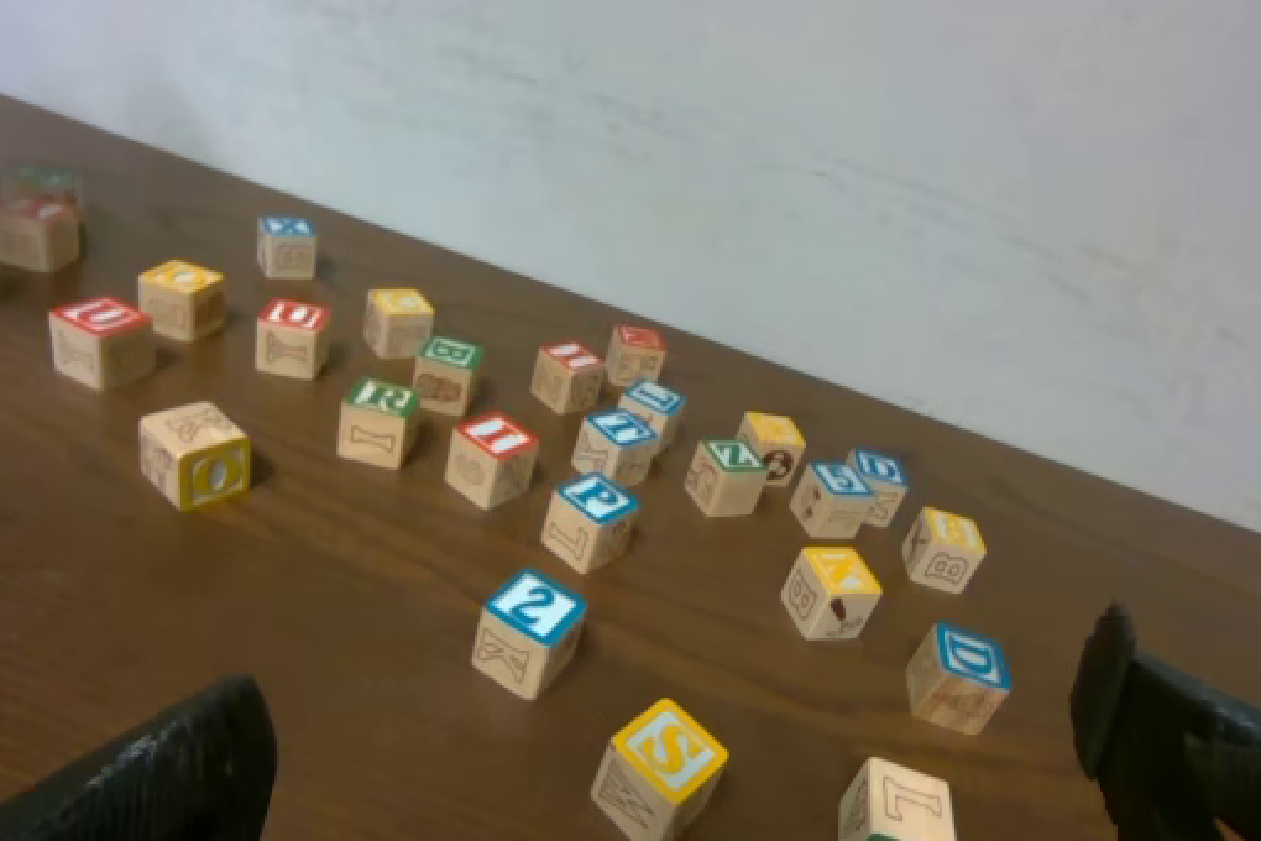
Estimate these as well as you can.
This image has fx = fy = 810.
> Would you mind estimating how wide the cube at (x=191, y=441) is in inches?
1.7 inches
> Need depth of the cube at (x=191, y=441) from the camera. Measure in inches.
12.5 inches
